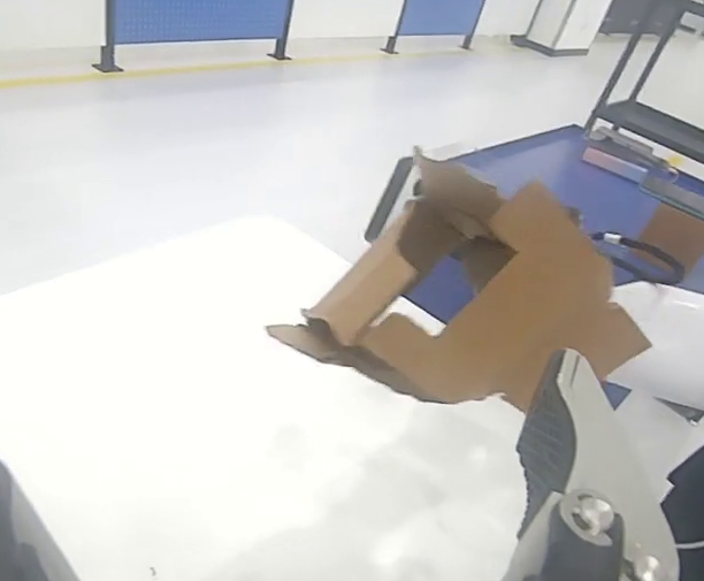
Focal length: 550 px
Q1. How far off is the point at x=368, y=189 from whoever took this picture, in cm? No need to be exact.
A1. 276 centimetres

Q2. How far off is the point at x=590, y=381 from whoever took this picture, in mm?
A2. 122 millimetres

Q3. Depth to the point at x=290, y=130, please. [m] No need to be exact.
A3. 3.13 metres

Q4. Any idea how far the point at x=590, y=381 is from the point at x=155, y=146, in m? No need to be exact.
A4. 2.73 metres

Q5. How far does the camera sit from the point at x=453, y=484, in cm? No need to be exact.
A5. 57 centimetres

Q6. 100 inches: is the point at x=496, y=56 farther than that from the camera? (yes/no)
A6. yes

